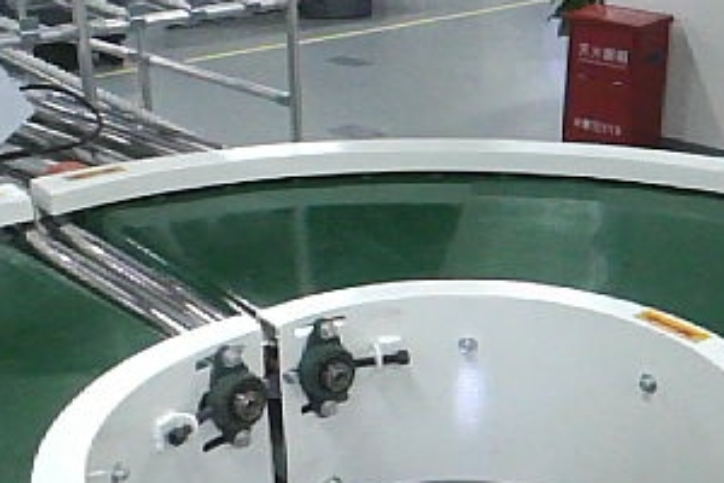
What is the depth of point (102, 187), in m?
1.582
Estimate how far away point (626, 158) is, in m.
1.678
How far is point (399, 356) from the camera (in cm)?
125.8
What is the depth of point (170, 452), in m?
1.103
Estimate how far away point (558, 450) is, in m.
1.288
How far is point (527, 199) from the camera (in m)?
1.652
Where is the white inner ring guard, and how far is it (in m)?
(655, 421), 1.189 m
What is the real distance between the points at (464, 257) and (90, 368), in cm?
47.9
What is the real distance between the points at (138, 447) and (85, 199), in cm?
63.4
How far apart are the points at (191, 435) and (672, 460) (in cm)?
46.8
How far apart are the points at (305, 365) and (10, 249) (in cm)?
56.3
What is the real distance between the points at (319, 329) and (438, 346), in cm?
13.3
